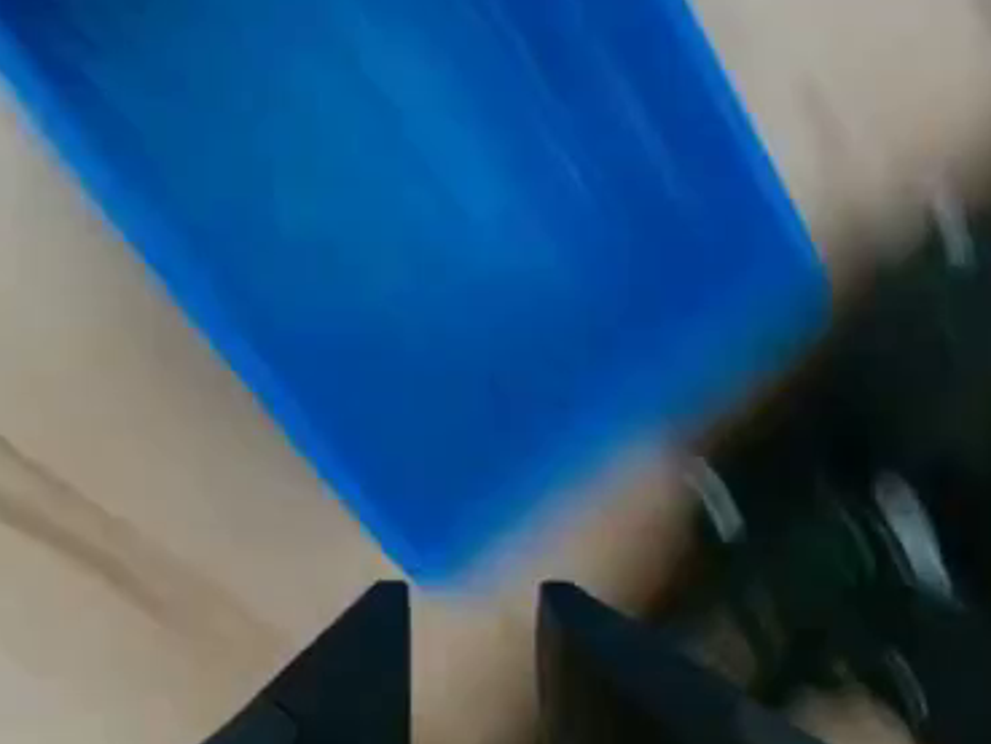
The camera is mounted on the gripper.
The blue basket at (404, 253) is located 15.0 centimeters from the end effector's fingertips.
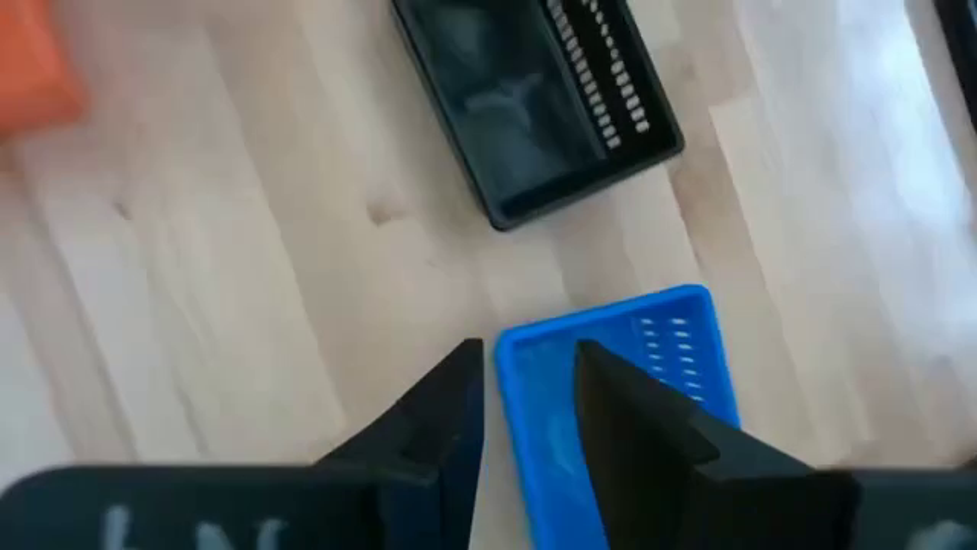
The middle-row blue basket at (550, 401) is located 18.7 centimeters from the end effector's fingertips.
